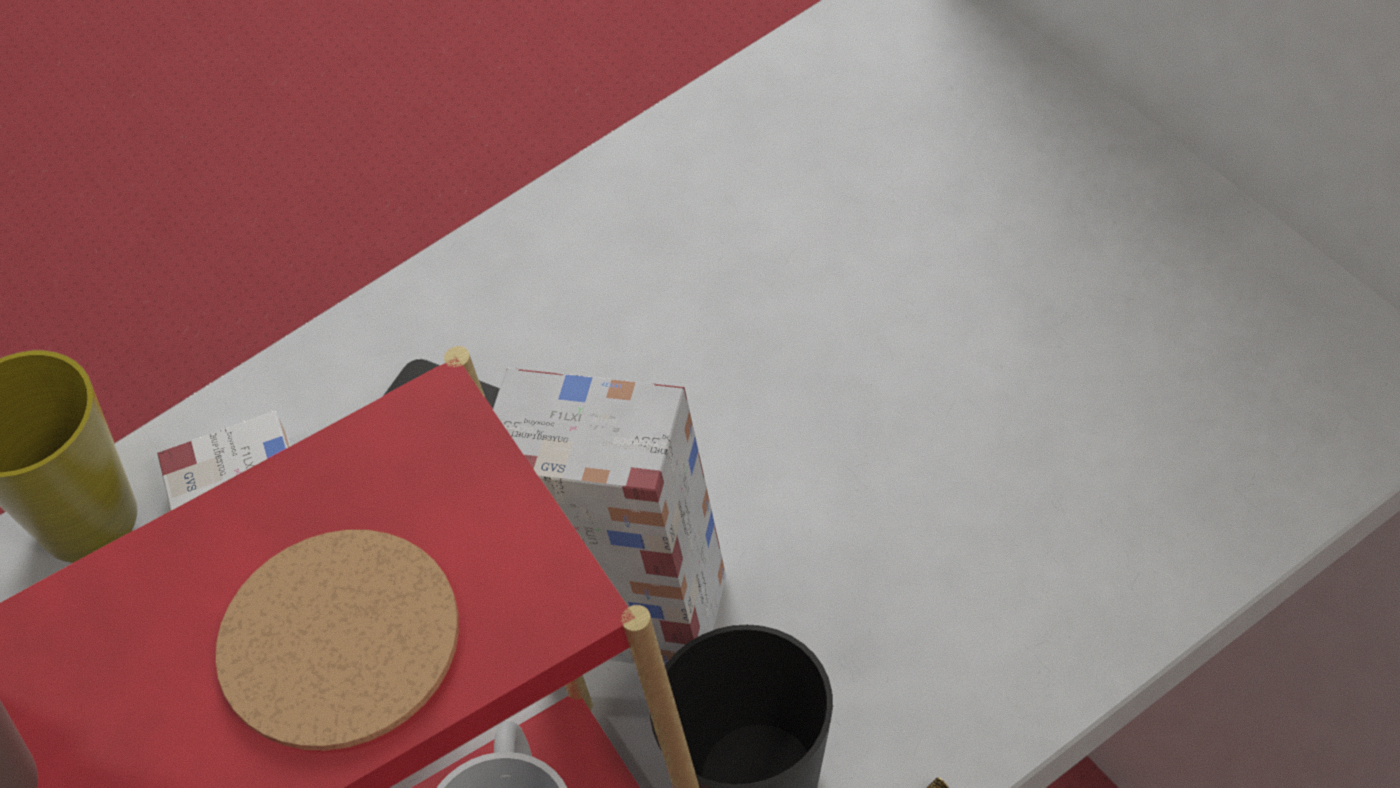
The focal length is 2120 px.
[request] How much further from the lens than the coaster located at (337, 640) is the point at (709, 471), in m?
[reply] approximately 0.416 metres
[request] How much further from the lens than the box located at (626, 489) is the point at (116, 437), in m?
[reply] approximately 1.504 metres
[request] the depth at the cup located at (751, 708), in m?
[reply] approximately 1.122 metres
[request] How far away from the viewer does the point at (678, 571) sit, in m?
[reply] approximately 1.076 metres
[request] Does the point at (115, 216) appear closer to the camera than the point at (1049, 667) in this picture?
[reply] nope
